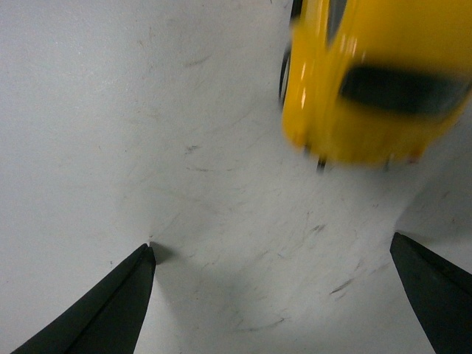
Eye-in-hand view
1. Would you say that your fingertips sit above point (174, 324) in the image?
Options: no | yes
yes
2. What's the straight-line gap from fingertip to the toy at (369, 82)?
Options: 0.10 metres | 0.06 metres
0.06 metres
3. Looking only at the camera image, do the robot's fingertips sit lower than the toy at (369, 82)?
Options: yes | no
yes
